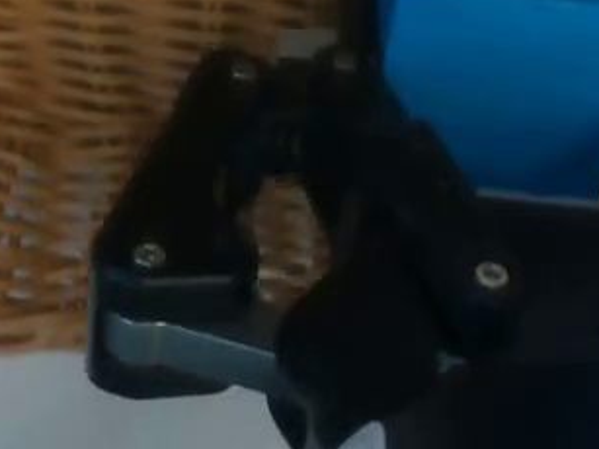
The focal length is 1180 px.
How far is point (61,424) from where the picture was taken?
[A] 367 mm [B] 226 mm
A
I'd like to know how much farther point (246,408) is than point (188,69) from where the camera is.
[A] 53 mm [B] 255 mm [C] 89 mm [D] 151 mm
C
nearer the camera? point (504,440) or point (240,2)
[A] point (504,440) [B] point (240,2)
A
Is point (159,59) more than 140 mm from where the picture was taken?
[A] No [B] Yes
B
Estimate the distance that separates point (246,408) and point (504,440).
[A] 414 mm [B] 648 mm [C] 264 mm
C
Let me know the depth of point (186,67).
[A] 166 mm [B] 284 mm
B
